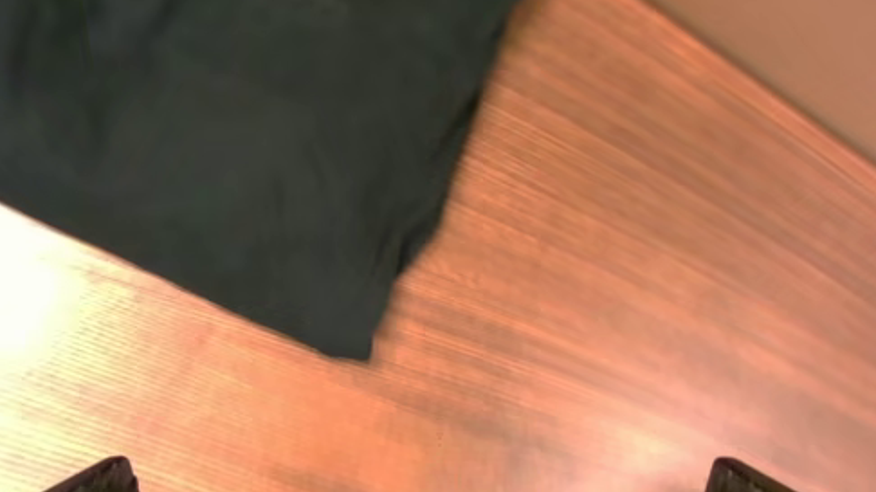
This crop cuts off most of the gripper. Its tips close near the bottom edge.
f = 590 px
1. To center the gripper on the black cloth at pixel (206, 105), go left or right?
Left.
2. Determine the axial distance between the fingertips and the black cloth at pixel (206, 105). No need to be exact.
171mm.
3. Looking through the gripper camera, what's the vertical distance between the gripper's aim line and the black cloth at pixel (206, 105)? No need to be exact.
Up 32mm.
